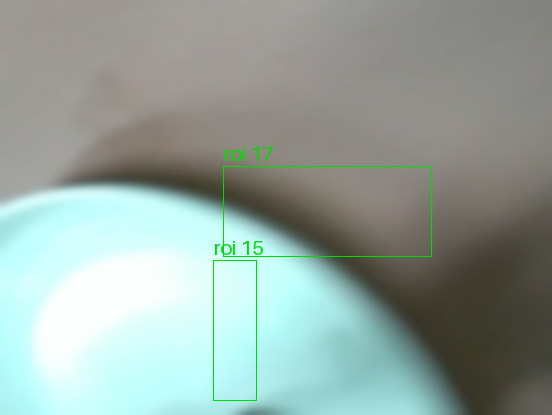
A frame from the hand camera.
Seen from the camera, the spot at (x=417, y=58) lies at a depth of 18.7 cm.
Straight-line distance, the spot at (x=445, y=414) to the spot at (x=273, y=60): 10.4 cm.
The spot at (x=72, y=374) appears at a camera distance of 26.7 cm.
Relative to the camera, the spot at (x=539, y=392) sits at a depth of 20.7 cm.
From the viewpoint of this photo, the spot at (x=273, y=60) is 20.1 cm away.
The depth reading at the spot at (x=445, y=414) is 20.4 cm.
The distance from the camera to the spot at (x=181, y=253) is 22.7 cm.
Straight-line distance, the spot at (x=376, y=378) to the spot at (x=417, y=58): 8.9 cm.
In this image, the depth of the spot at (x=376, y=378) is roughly 21.6 cm.
